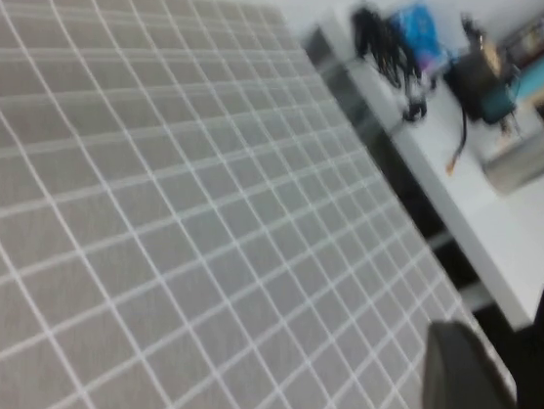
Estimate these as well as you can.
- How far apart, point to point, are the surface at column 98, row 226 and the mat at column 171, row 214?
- Approximately 2.4 in.
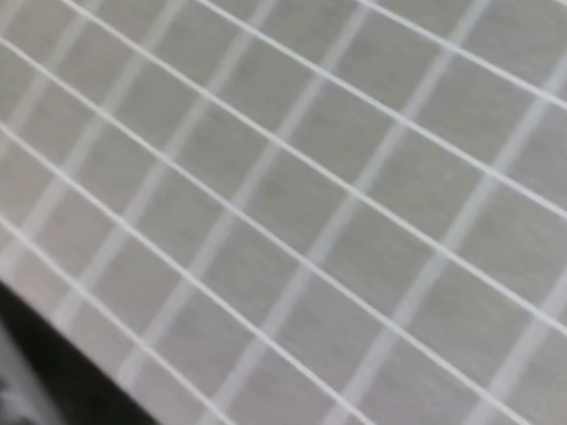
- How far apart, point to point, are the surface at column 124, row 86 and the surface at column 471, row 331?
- Approximately 8.7 in.
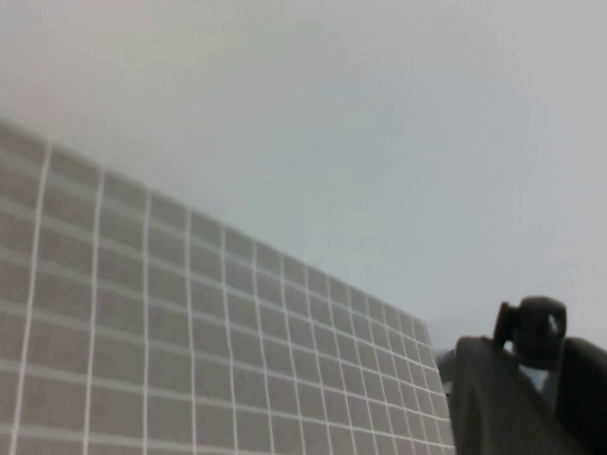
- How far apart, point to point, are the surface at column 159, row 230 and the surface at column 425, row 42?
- Approximately 9.2 in.
